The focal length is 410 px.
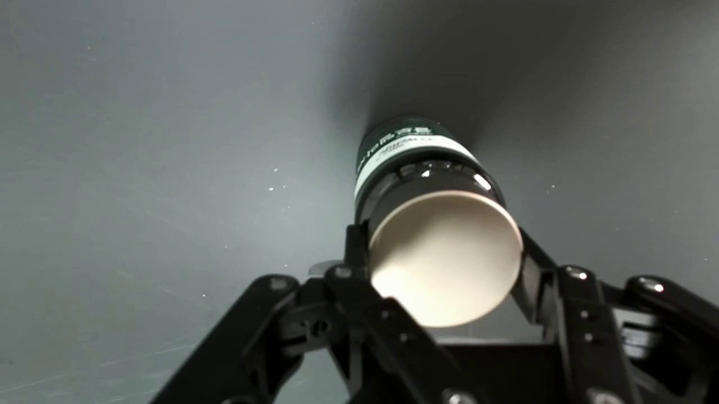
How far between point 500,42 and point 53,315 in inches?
13.76

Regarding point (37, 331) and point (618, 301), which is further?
point (37, 331)

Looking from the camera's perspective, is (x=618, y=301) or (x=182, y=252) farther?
(x=182, y=252)

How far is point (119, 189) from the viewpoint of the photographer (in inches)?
10.22

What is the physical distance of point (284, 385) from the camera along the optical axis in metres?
0.321

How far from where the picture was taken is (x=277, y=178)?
0.256 m

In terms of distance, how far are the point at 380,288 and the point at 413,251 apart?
0.062ft

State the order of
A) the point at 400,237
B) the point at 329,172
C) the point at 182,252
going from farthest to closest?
1. the point at 182,252
2. the point at 329,172
3. the point at 400,237

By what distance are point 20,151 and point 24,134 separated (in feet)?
0.038

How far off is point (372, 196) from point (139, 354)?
0.819 ft

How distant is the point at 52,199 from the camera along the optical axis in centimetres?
26.2

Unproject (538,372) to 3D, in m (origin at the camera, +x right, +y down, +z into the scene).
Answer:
(0.037, 0.036, 0.087)

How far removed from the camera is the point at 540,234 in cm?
27.1

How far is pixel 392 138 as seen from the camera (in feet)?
0.665

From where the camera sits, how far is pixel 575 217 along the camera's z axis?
0.871 ft

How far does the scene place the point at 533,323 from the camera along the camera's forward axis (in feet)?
0.444

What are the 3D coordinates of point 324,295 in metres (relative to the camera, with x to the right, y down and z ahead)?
(-0.011, 0.027, 0.119)

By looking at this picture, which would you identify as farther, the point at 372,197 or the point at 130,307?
the point at 130,307

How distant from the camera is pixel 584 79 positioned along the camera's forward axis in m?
0.232

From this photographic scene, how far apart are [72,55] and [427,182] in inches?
8.38

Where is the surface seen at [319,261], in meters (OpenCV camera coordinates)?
(-0.028, 0.039, 0.279)

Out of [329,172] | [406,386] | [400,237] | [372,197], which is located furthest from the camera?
[329,172]
